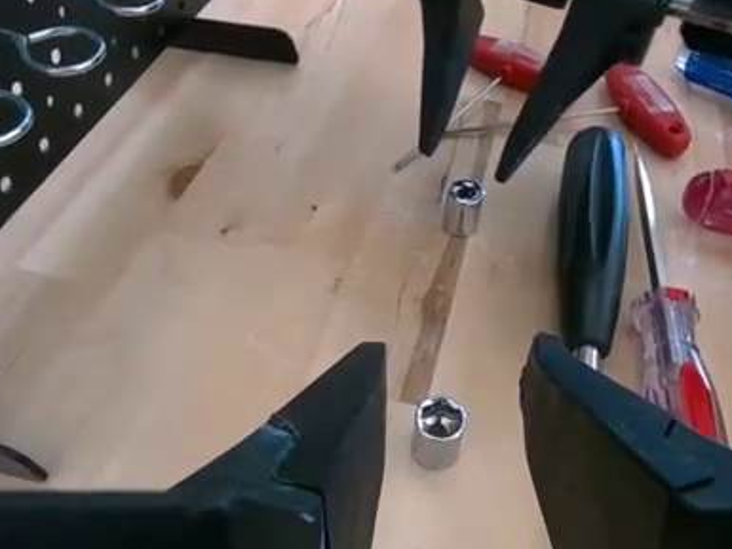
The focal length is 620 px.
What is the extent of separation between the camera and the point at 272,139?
312mm

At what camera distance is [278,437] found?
70 mm

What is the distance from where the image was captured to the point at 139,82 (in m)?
0.344

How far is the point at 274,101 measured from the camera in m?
0.334

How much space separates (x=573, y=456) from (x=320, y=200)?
0.215 meters

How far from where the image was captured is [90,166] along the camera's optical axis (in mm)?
297

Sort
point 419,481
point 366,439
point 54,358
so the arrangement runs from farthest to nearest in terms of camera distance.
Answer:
point 54,358, point 419,481, point 366,439

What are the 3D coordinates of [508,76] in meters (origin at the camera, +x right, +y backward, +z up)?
(0.081, -0.342, 0.112)

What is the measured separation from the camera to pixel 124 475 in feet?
0.647

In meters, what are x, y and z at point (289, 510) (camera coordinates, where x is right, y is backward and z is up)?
(-0.006, -0.049, -0.019)

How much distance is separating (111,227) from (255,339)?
9.0 centimetres

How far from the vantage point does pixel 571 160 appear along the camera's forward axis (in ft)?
0.872

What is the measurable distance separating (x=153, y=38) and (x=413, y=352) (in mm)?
214

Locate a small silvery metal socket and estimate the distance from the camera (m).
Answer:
(440, 432), 0.186 m

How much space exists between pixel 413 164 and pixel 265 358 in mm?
127

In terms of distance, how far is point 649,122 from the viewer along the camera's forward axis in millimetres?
307

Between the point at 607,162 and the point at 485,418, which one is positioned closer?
the point at 485,418
